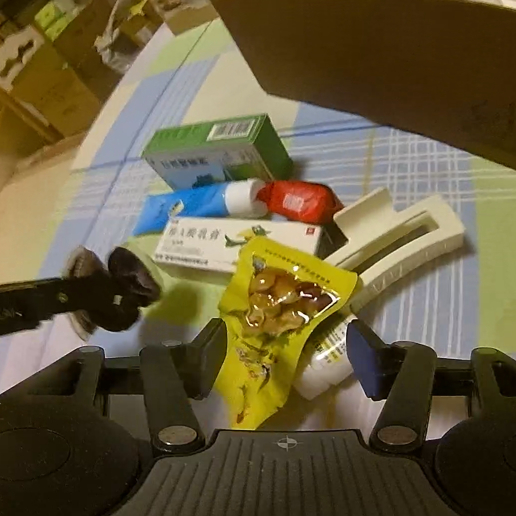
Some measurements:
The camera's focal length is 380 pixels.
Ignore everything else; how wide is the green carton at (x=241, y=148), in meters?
approximately 0.048m
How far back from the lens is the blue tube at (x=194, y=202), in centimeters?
approximately 29.3cm
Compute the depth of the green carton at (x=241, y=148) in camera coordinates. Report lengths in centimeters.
approximately 24.7cm
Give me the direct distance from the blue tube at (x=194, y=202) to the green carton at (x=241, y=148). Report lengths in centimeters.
approximately 7.1cm
